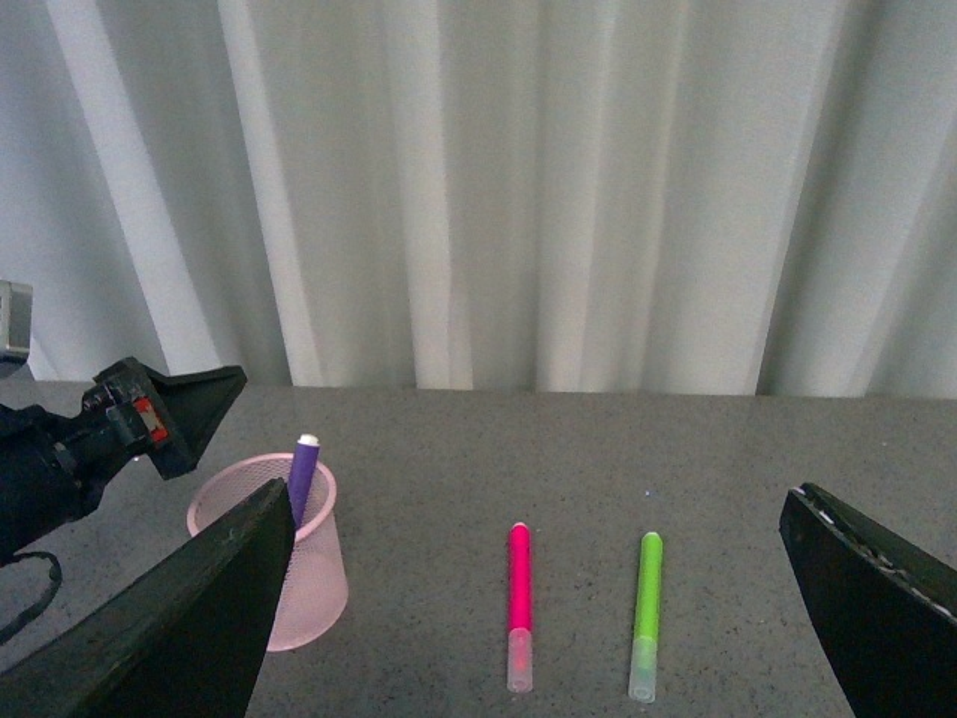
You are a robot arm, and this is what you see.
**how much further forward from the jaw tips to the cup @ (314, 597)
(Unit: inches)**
6.8

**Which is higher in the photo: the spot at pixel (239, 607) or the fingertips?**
the fingertips

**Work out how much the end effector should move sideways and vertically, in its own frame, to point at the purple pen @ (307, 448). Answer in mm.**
left 97, down 120

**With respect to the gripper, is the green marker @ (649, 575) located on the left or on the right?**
right

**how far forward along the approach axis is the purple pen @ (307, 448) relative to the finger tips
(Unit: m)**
0.168

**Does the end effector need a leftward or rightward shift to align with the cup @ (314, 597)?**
left

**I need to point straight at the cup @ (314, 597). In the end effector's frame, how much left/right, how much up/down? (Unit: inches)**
left 4.4, down 9.5

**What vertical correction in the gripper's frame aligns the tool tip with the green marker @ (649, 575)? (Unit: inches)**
down 10.5

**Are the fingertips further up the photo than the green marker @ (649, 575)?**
yes

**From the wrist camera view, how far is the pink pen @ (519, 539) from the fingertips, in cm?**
36.9

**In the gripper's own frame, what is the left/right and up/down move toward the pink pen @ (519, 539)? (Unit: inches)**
right 0.9, down 10.7

